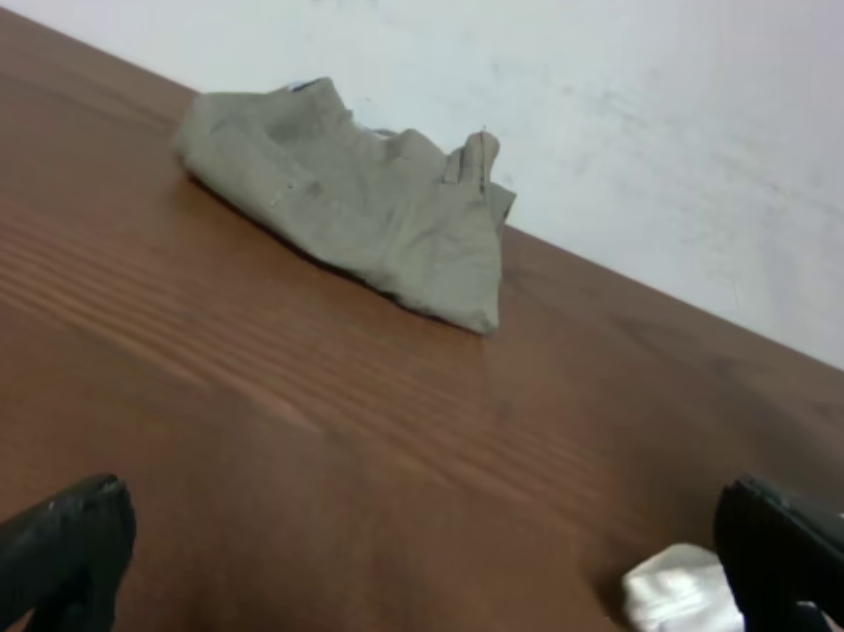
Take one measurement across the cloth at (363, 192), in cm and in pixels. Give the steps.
Real size ~ 25.1 cm
Endpoints: (178, 130), (499, 238)
Size in pixels = sqrt((499 - 178)**2 + (238 - 130)**2) = 339 px
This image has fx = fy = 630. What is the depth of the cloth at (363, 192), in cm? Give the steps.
Distance from the camera = focal length * real size / size in pixels = 630 * 25.1 / 339 = 46.6 cm
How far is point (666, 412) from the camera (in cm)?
46.4
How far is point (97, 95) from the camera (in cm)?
53.1
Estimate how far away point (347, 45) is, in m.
0.57
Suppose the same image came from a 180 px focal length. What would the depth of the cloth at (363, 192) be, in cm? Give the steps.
Distance from the camera = focal length * real size / size in pixels = 180 * 25.1 / 339 = 13.3 cm
